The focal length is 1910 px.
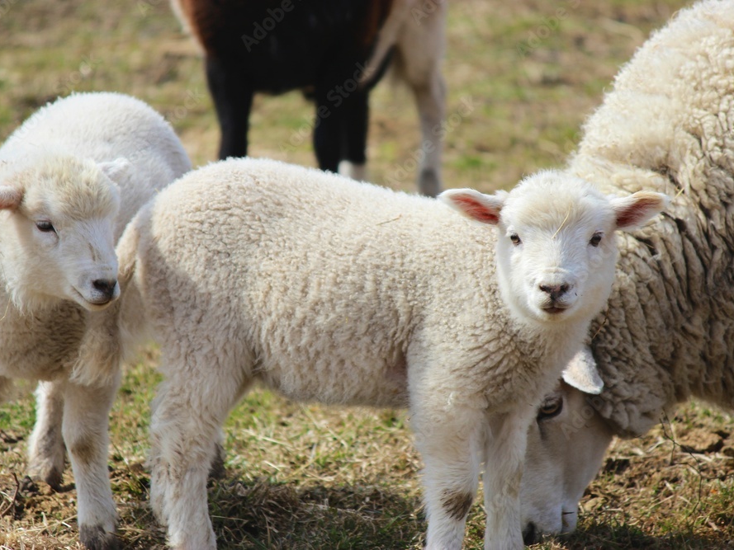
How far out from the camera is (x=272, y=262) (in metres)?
6.74

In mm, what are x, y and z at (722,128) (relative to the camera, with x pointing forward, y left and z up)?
(7885, -1473, 608)

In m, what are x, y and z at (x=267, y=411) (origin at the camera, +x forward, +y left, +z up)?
(9.82, 0.51, -0.70)

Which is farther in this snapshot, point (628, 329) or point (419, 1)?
point (419, 1)

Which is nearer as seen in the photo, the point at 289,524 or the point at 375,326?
the point at 375,326

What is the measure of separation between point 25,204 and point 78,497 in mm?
1377

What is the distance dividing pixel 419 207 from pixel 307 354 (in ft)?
2.44

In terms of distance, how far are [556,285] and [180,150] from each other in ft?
11.8

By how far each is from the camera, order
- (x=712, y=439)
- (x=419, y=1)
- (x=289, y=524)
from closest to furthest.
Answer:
(x=289, y=524) < (x=712, y=439) < (x=419, y=1)

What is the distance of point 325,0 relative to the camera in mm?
11188

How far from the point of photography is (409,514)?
25.8ft

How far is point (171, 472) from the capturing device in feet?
22.3

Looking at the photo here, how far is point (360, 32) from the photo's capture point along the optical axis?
11.6m

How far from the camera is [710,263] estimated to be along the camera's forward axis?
7.78 meters

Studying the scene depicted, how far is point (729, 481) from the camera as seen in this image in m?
8.52

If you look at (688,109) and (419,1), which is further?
(419,1)

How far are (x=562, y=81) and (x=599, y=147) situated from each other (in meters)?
10.8

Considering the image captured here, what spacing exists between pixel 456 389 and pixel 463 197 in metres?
0.64

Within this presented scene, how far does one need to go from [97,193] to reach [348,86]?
5.46 m

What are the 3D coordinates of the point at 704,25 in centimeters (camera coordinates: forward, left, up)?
(837, -148, 110)

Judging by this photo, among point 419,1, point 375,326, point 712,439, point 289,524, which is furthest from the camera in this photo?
point 419,1

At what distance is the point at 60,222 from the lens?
21.4 feet

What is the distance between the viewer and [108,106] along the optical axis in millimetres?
8614
